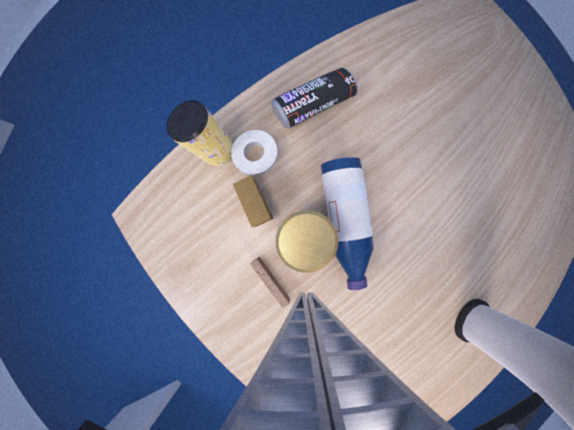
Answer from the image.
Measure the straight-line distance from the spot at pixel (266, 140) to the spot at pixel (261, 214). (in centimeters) 11.6
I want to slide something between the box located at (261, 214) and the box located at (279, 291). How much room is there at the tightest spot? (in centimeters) 4.6
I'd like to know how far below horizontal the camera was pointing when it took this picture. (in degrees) 88
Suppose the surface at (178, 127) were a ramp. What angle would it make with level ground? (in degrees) 0
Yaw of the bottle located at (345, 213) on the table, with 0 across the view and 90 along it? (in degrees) 82
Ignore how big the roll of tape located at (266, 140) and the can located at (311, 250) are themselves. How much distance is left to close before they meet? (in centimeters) 7.8
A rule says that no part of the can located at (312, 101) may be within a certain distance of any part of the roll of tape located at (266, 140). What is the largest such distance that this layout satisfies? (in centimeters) 2.6
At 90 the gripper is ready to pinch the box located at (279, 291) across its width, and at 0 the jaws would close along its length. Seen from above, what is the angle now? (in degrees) 55
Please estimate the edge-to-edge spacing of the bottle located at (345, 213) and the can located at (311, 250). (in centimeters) 0.6
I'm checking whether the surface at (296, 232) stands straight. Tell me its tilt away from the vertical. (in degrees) 90
